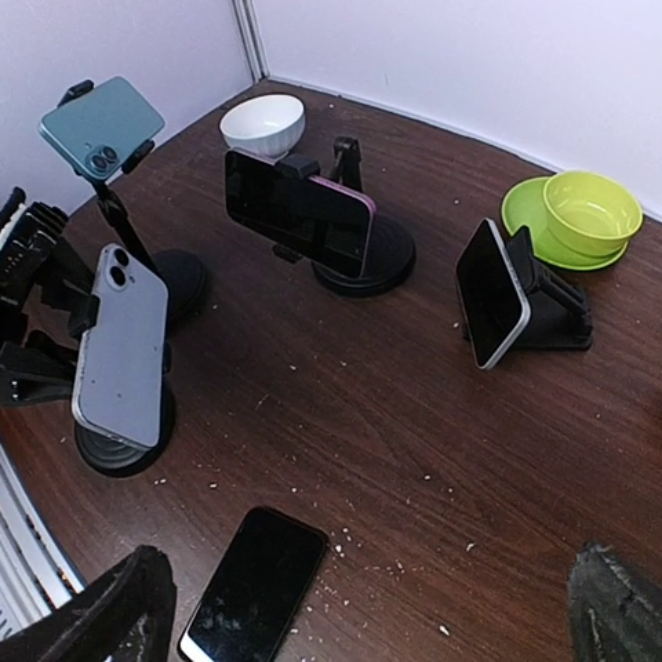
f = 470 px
Annotating this image, I draw a line starting at the gripper and ending at the teal phone. Does it head right or left?
left
Is the teal phone inside a full-height crop that spans from the image's right edge to the gripper?
no
